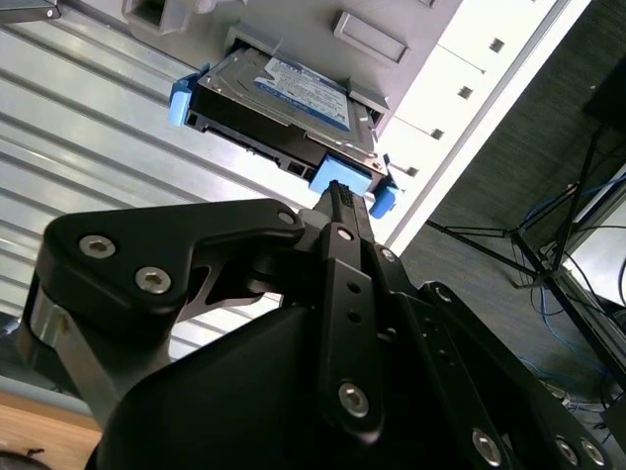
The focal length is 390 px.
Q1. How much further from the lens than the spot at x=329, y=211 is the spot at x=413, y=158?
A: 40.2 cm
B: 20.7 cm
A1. B

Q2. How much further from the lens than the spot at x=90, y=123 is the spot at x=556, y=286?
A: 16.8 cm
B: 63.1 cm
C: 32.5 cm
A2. B

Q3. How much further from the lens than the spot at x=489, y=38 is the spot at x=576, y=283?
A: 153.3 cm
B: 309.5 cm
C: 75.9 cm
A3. C

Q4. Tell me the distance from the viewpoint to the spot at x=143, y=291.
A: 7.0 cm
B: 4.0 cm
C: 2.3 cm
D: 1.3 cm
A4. A

